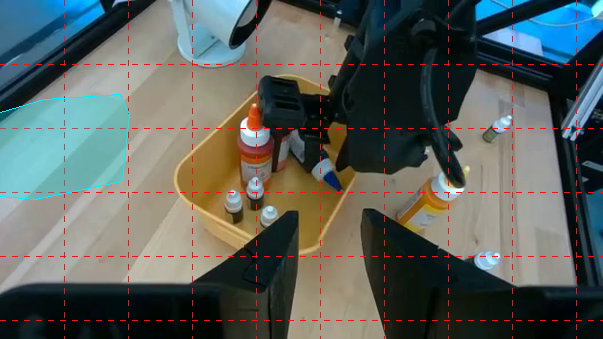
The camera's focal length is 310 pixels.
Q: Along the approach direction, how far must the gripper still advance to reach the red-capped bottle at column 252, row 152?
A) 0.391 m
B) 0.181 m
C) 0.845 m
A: B)
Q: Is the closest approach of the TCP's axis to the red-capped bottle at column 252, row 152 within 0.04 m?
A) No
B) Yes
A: A)
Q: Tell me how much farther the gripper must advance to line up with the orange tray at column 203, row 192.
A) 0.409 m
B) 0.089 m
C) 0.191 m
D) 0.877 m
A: C)
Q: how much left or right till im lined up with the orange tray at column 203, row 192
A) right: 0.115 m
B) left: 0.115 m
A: B)
